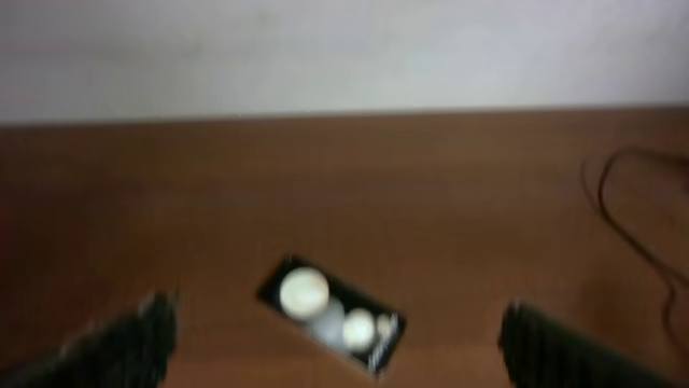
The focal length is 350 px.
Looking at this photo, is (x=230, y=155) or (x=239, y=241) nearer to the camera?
(x=239, y=241)

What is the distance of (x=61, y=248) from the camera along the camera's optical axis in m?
0.45

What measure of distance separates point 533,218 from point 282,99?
1.460 ft

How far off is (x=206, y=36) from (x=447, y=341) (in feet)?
1.74

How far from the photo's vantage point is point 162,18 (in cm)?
49.5

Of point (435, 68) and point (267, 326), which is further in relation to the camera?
point (435, 68)

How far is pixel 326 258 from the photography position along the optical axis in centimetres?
44.9

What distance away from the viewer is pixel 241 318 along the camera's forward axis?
39.6 cm

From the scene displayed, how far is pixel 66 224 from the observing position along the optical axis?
0.47 metres

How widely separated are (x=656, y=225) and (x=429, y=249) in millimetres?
336

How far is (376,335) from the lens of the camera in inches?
15.17

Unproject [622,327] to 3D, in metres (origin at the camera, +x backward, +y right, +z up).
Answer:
(-0.397, 0.318, -0.152)

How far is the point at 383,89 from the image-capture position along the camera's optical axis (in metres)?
0.62

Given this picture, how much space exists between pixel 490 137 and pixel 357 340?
1.378 ft

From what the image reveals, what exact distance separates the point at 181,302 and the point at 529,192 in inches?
19.83

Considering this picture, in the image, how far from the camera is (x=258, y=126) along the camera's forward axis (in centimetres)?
61.3

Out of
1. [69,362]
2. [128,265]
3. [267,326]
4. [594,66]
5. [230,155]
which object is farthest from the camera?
[594,66]

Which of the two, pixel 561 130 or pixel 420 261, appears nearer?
pixel 420 261

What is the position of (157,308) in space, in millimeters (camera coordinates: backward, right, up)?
(-87, -47, -29)

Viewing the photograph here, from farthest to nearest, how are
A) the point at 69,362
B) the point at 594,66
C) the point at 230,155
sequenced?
the point at 594,66, the point at 230,155, the point at 69,362

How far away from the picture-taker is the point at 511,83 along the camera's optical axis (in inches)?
24.95

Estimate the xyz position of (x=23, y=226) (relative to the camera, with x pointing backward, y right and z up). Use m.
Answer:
(-0.468, -0.436, -0.044)

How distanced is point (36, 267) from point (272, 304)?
303 millimetres
